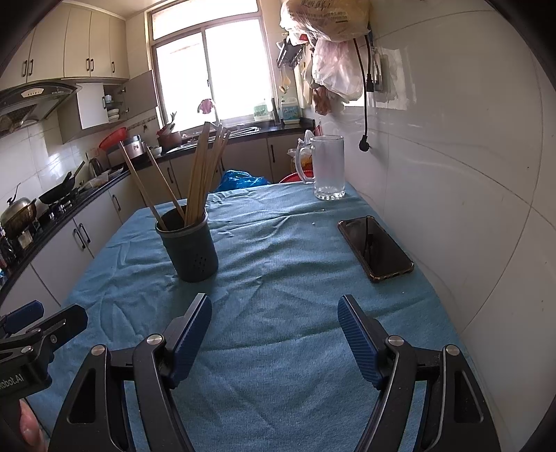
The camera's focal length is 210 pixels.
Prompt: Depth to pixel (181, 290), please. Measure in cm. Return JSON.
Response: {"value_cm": 31.0}

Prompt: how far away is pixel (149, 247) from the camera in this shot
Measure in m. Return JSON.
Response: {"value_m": 0.431}

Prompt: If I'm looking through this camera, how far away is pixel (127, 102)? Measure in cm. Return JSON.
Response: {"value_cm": 143.3}

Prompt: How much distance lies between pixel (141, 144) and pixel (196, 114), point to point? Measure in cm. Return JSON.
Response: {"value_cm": 64.4}

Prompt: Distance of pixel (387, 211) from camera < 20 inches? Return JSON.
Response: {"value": false}

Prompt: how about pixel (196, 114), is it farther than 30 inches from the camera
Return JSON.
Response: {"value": true}

